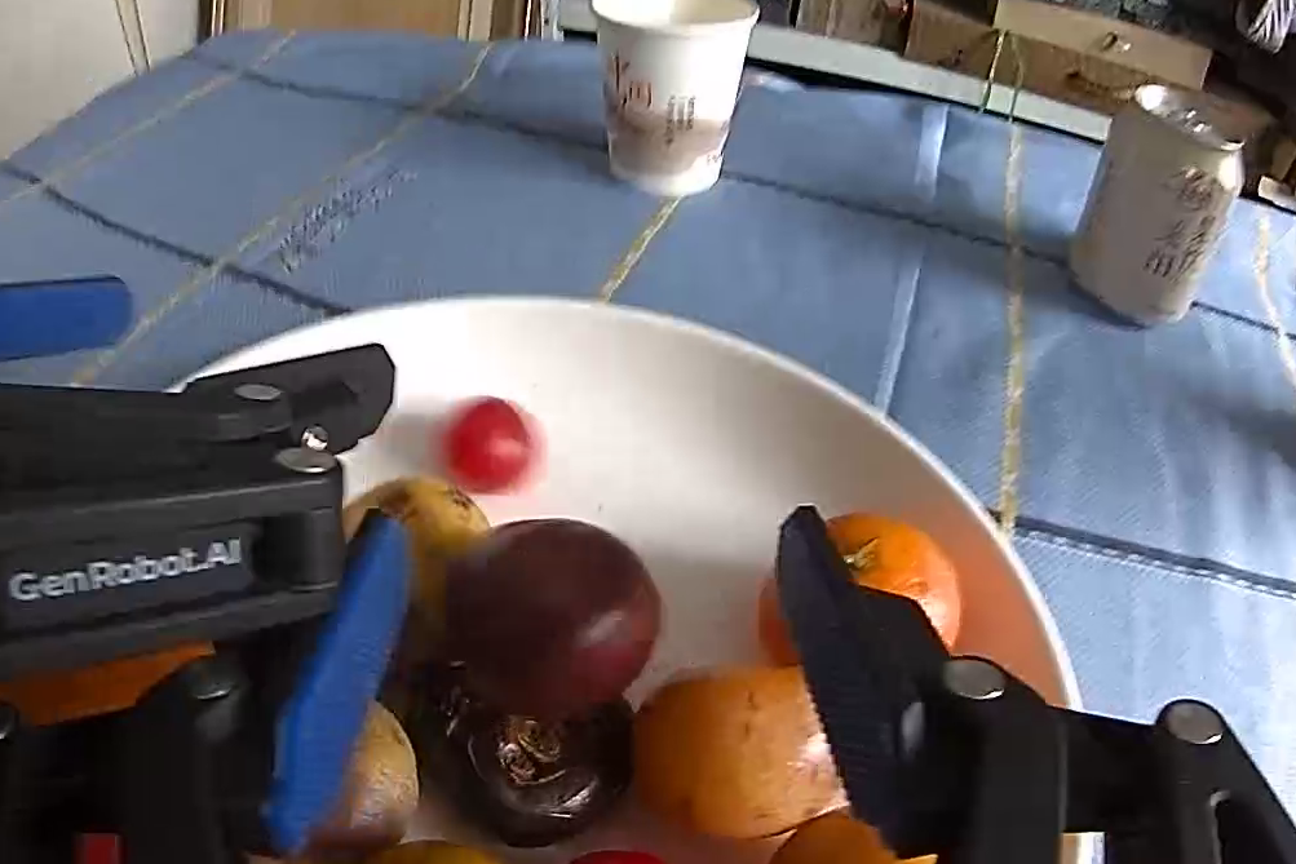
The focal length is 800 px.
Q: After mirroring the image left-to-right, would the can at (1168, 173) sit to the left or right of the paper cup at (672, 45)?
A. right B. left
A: B.
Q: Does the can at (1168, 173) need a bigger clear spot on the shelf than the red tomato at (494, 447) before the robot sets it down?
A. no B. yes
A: B.
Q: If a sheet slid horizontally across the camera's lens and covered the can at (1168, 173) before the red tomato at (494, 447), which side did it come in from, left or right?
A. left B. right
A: B.
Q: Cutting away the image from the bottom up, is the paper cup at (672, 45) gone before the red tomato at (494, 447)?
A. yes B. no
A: B.
